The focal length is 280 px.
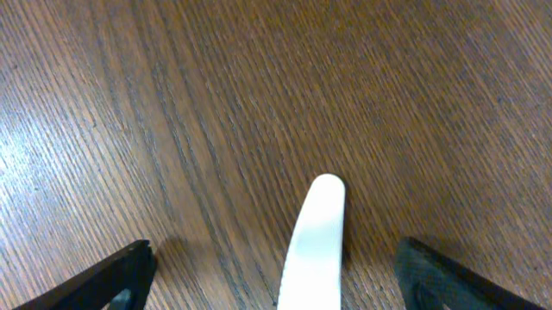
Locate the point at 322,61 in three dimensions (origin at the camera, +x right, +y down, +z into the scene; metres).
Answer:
(0.017, -0.036, 0.106)

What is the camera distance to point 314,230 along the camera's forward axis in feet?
0.324

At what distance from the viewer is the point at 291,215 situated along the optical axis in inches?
4.02

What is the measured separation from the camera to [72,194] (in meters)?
0.105

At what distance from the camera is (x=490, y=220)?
10.0 cm

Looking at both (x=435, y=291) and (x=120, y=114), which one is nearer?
(x=435, y=291)

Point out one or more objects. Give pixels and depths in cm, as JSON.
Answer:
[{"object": "pale utensil", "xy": [315, 241], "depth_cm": 9.8}]

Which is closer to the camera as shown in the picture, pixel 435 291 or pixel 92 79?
pixel 435 291

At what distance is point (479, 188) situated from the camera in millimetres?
101

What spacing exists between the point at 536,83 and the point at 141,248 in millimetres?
151

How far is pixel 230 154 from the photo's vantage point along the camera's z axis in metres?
0.104

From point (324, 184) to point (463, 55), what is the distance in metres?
0.072

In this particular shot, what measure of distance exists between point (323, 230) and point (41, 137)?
0.113 m

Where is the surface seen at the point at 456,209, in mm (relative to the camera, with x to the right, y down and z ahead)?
(65, 20, 101)

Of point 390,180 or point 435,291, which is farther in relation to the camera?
point 390,180

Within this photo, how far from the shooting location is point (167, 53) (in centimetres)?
10.8

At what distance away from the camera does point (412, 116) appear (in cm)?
10.4

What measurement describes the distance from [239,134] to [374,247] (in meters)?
0.064
